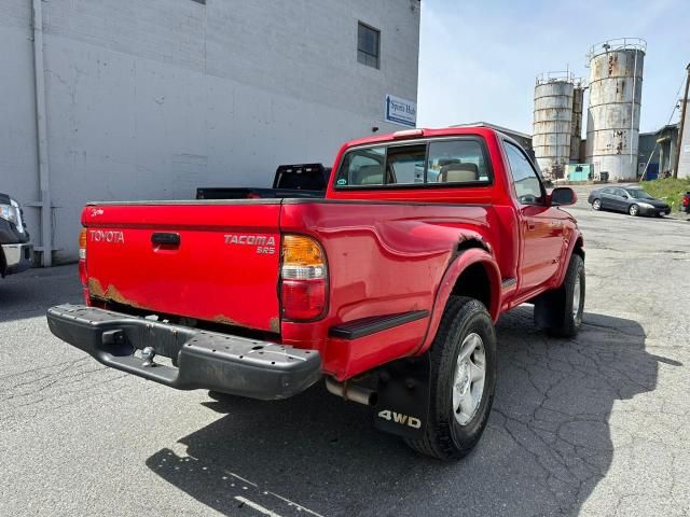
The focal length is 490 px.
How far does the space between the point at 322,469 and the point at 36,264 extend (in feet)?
27.8

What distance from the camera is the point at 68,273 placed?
850cm

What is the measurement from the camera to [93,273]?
287 cm

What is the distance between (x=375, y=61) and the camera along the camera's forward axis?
1661cm

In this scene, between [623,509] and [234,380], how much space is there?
6.31 ft

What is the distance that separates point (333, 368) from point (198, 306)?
751 millimetres

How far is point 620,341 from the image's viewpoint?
5.14m

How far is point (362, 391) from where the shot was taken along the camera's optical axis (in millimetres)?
2443

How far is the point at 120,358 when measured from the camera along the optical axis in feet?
7.91

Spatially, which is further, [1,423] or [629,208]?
[629,208]

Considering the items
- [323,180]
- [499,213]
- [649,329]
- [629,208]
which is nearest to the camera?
[499,213]

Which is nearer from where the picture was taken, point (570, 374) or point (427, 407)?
point (427, 407)

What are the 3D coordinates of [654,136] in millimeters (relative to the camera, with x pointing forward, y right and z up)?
(58594, 36758, 14512)

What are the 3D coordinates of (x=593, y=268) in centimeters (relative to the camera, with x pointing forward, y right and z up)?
(1033, 519, -21)

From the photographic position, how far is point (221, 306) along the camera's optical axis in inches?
88.1

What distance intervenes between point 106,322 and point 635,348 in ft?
15.8

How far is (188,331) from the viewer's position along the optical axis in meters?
2.20

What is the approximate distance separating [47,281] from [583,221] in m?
21.4

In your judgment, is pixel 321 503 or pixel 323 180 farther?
pixel 323 180

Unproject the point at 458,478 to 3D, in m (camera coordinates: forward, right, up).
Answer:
(2.58, 0.59, -1.15)

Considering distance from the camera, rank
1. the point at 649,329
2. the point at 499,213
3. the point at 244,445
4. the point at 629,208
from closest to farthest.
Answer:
the point at 244,445 → the point at 499,213 → the point at 649,329 → the point at 629,208

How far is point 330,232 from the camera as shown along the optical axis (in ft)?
6.48

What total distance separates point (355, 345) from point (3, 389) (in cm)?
302
